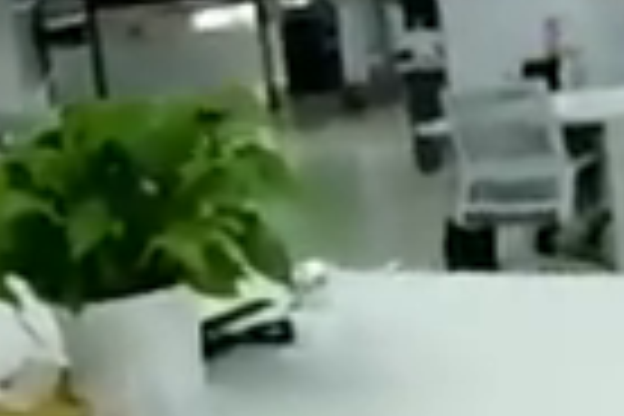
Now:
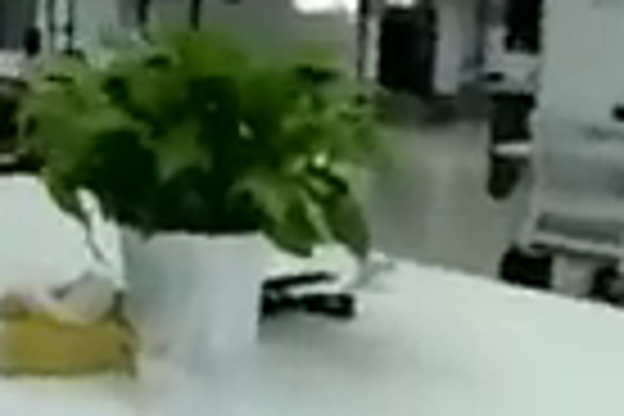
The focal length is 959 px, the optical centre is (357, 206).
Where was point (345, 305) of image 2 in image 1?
[286, 330]
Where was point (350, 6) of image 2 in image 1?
[248, 17]
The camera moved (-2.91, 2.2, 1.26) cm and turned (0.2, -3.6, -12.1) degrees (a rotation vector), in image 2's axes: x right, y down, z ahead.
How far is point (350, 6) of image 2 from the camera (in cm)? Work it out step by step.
Same point in image 1: (248, 17)
Lens distortion: small
With the camera's turn undone = (248, 17) rotated by (-0.2, 3.6, 12.1) degrees = (350, 9)
Shift in y = 9 - 6 = 3 px, too small to triangulate
Depth by eye: about 556.6 cm
